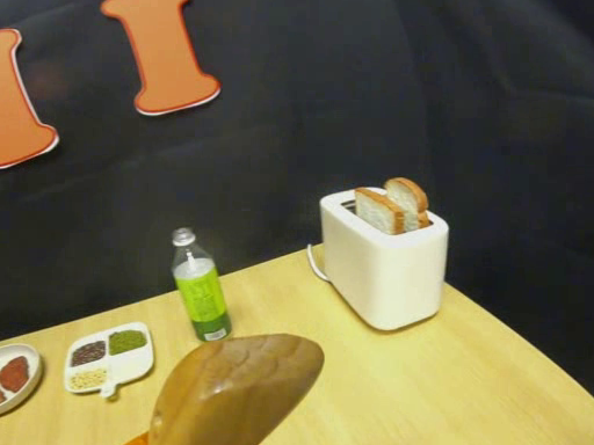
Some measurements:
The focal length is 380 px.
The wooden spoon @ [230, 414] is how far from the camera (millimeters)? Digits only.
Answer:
71
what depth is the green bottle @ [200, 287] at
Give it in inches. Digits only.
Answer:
19.8
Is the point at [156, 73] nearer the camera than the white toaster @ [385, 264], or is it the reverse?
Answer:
white toaster @ [385, 264]
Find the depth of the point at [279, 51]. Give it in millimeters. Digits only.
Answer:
681
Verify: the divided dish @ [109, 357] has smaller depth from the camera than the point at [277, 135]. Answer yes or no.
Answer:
Yes.
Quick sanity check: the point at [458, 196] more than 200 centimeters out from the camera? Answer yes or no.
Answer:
No.
